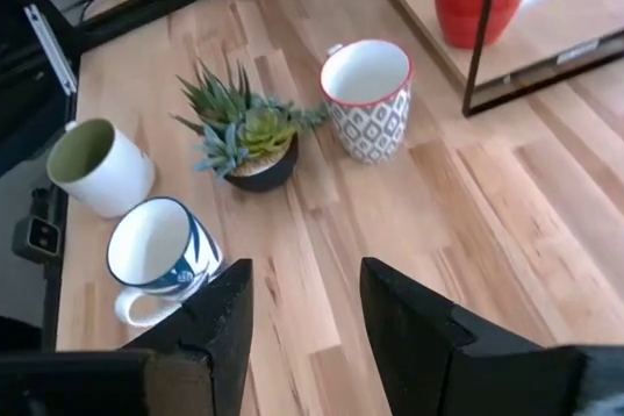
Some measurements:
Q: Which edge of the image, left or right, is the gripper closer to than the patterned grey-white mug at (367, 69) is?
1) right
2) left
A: 2) left
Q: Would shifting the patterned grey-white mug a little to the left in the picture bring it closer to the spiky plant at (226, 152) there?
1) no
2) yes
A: 2) yes
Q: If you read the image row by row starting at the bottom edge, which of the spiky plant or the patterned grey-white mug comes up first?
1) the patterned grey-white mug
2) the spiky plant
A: 2) the spiky plant
